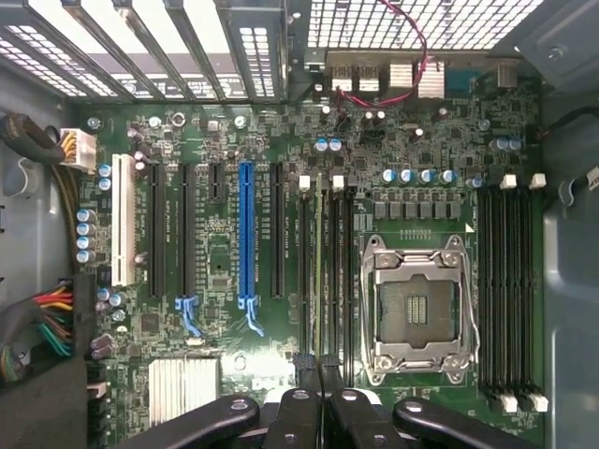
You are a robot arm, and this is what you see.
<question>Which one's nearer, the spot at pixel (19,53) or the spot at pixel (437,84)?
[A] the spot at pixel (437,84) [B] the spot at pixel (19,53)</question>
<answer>[B] the spot at pixel (19,53)</answer>
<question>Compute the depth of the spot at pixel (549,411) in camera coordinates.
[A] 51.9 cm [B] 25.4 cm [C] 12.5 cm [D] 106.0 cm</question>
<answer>[B] 25.4 cm</answer>
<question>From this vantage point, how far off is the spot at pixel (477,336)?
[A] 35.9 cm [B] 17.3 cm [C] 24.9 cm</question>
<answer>[C] 24.9 cm</answer>
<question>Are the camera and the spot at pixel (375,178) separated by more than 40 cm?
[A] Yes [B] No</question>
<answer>[B] No</answer>
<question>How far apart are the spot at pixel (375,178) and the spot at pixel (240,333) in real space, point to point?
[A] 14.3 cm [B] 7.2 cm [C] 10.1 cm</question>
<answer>[A] 14.3 cm</answer>
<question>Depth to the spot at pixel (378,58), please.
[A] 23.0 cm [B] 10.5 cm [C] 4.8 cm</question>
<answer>[A] 23.0 cm</answer>
